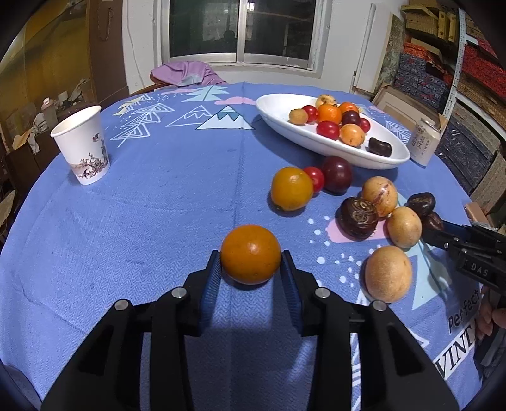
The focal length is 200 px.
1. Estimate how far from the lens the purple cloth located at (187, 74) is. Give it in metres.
0.813 m.
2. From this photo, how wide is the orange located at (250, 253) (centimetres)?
3.5 cm.
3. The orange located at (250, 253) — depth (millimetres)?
103 mm.
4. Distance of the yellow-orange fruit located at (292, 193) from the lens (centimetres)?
15.0 cm.
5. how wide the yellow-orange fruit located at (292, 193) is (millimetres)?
36 mm.
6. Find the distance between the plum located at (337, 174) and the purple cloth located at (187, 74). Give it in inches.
40.0 in.
